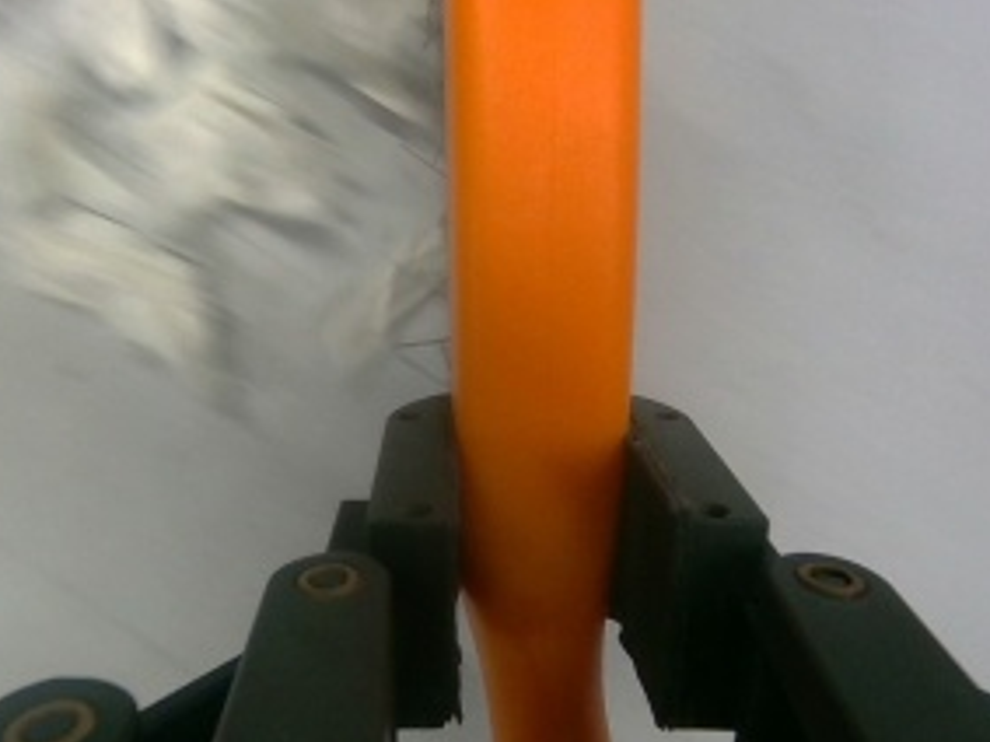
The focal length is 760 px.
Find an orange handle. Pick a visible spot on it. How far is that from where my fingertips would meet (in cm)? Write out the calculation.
Where the fingertips would meet: pixel (523, 474), depth ≈ 11.2 cm
Orange handle: pixel (543, 50), depth ≈ 8.3 cm
Forward = object depth - fingertip depth = 8.3 - 11.2 = -2.9 cm
Right of the fingertips ≈ 0.0 cm
Down from the fingertips ≈ -4.9 cm
Total distance = √(forward² + right² + down²) = √((-2.9)² + 0.0² + (-4.9)²) = 5.7 cm
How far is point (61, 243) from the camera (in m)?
0.167
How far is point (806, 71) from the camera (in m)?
0.148
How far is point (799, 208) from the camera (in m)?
0.151
